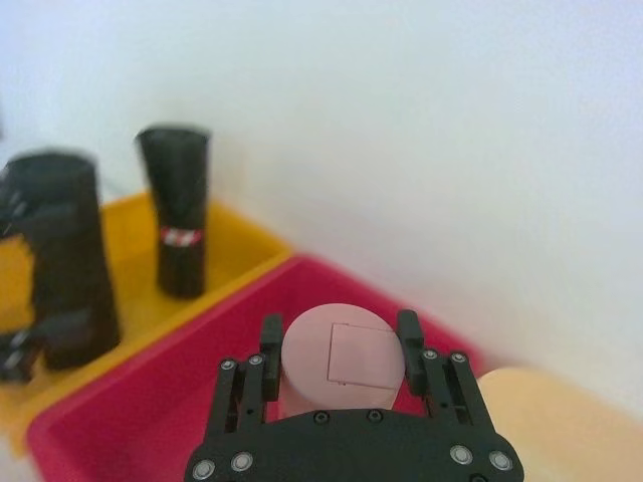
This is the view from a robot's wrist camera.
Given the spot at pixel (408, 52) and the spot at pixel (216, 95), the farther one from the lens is the spot at pixel (216, 95).
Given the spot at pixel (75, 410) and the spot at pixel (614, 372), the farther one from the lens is the spot at pixel (614, 372).
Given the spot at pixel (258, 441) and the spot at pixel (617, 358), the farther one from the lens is the spot at pixel (617, 358).
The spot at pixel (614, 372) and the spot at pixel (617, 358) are 10 mm apart.
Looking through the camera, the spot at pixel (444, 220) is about 292 mm away.
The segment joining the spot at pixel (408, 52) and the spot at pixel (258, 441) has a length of 256 mm.
